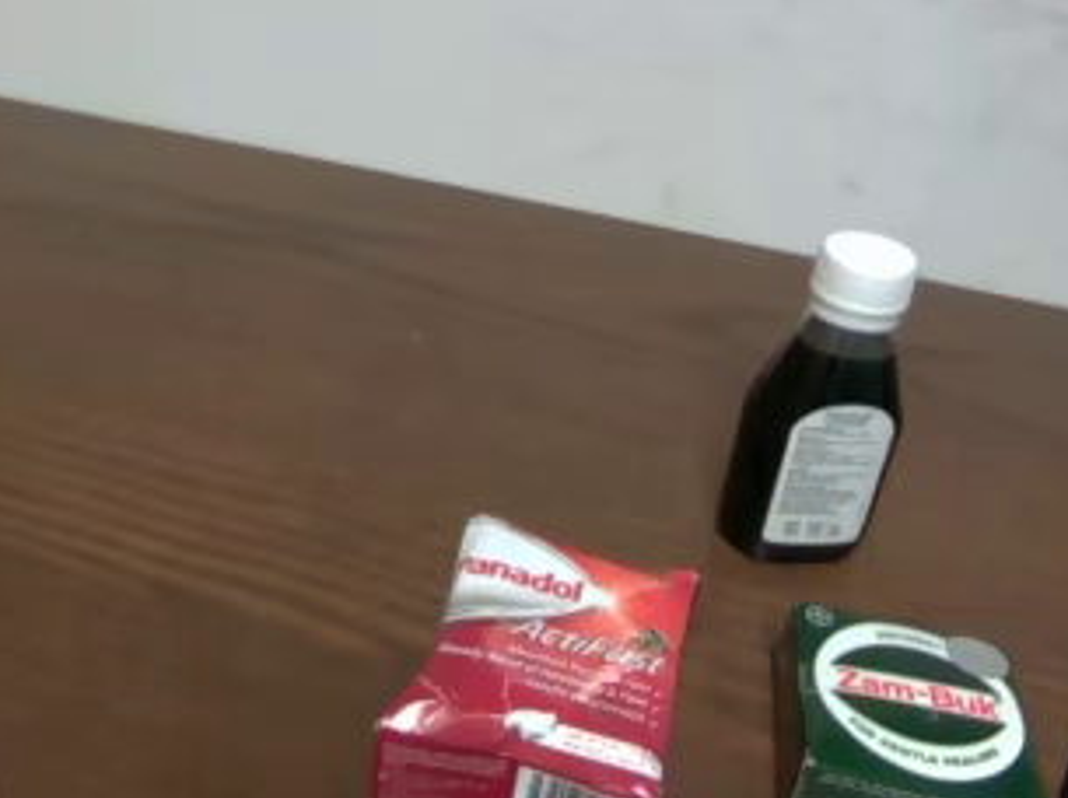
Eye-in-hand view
If a zoomed-in crop is centered on the white cap near (866, 264) and I want it on the red Panadol packet near (526, 729) instead, which way do I slide the crop, left or right?
Answer:
left
Which direction, right or left from the camera's perspective, does the white cap near (866, 264) travel if someone pushes it directly away from the red Panadol packet near (526, 729)?
Answer:
right
